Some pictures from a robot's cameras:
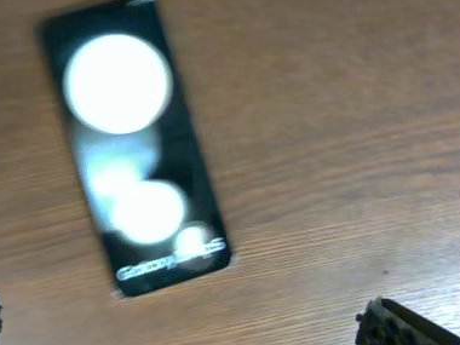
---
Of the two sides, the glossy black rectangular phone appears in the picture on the left.
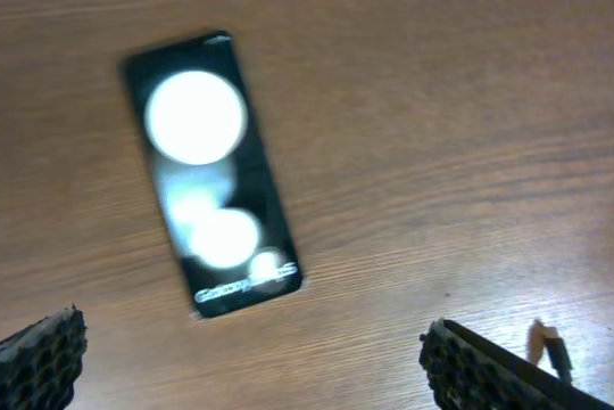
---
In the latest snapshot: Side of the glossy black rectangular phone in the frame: left.
